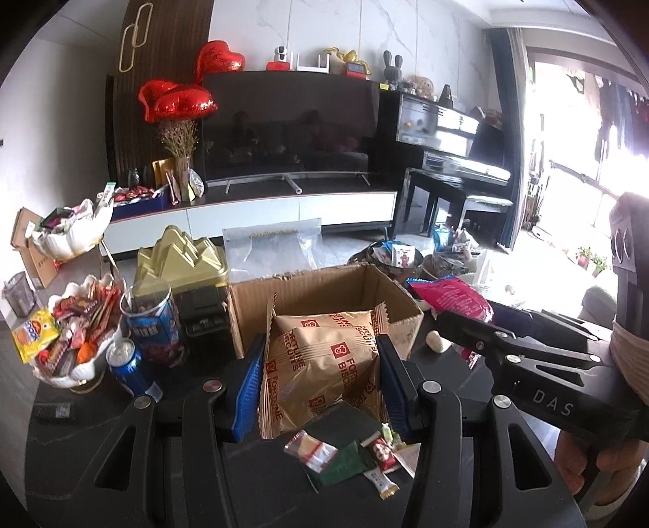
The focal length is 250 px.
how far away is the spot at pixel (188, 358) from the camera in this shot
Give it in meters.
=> 0.393 m.
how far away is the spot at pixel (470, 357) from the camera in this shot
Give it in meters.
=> 0.128 m.
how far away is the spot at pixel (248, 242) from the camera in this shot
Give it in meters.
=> 0.477 m.
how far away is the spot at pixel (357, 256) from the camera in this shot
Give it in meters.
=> 0.675 m.
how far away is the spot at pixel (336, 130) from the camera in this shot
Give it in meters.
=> 1.488 m.
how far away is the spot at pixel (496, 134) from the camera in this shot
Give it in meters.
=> 1.671 m.
